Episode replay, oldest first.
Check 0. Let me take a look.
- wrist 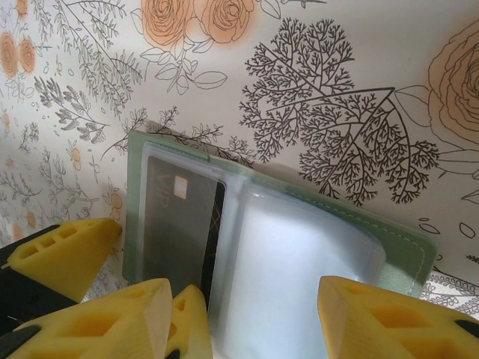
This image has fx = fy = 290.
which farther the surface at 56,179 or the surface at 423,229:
the surface at 56,179
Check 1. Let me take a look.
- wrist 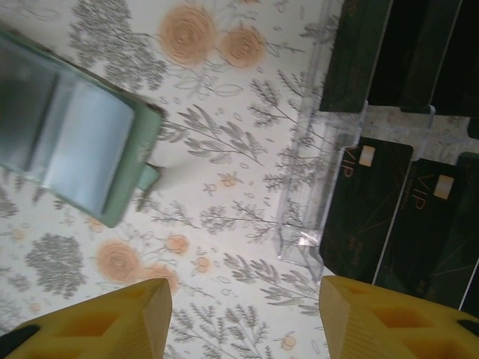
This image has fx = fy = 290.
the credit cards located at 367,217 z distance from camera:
160 mm
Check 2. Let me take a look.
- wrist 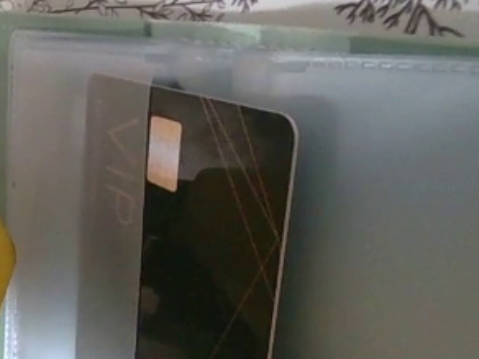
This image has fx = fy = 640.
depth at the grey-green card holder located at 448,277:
76 mm
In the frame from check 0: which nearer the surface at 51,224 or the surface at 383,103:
the surface at 383,103
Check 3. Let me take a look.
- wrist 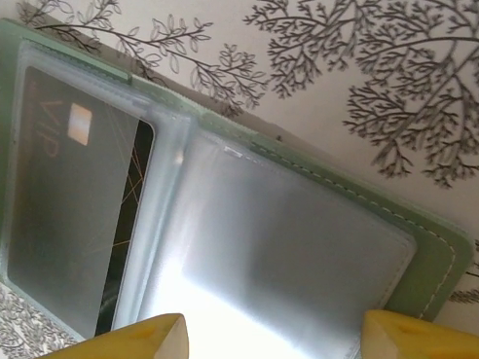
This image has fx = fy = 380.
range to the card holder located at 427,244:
84 mm
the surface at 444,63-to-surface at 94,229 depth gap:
61 mm
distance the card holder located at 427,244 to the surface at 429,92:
34 mm
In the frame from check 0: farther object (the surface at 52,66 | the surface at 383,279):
the surface at 52,66
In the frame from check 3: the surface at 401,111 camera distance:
83 mm
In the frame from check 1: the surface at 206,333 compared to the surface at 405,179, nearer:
the surface at 405,179
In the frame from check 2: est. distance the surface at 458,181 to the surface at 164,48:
51 mm
